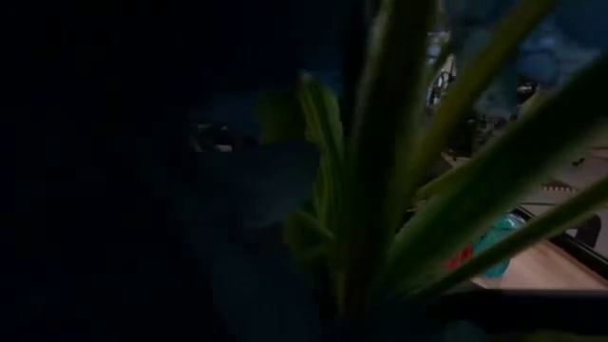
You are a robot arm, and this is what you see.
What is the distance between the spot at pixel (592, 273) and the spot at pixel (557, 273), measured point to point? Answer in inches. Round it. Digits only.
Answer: 2
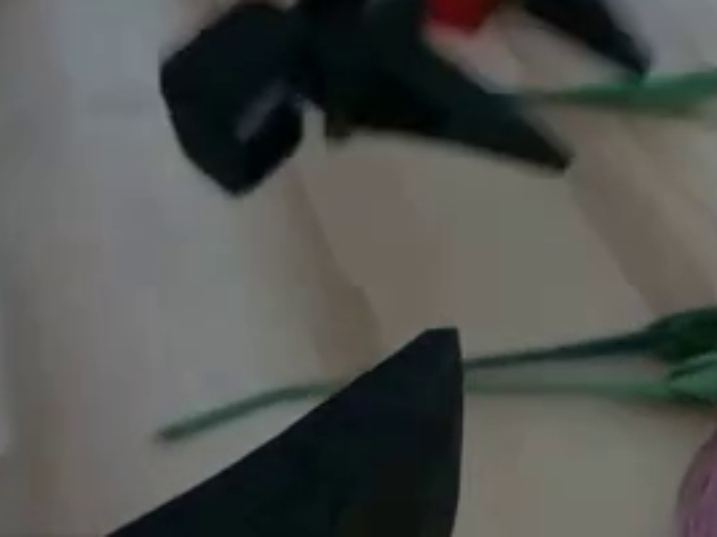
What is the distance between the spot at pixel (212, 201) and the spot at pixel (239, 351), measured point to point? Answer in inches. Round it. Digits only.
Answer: 4
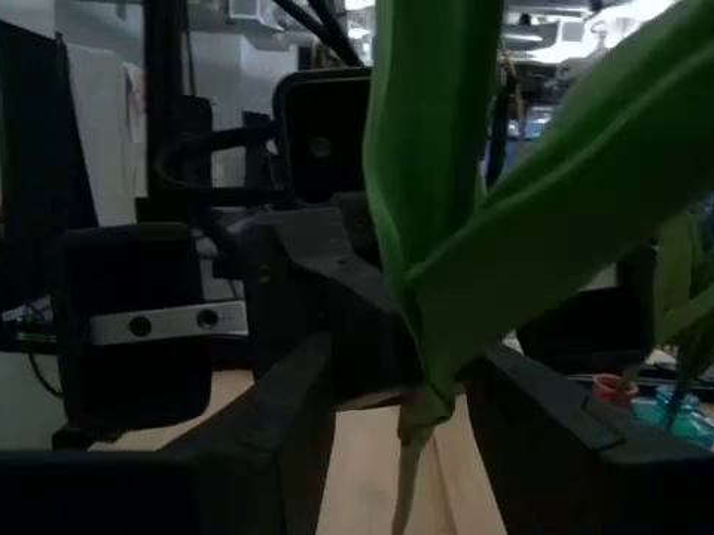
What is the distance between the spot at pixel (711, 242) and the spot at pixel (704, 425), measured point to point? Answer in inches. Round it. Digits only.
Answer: 8
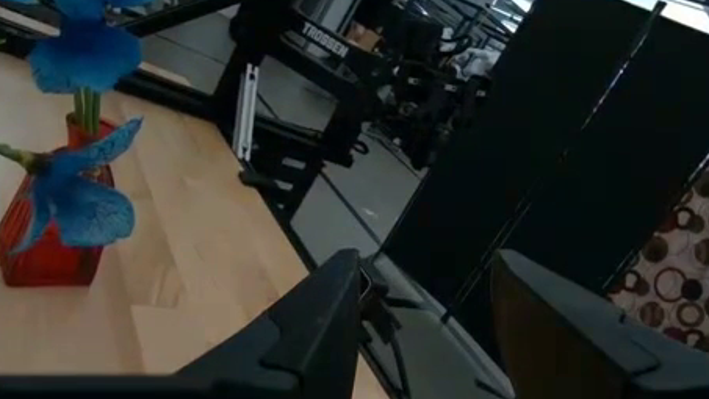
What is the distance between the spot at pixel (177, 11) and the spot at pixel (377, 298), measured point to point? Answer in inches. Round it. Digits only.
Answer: 20
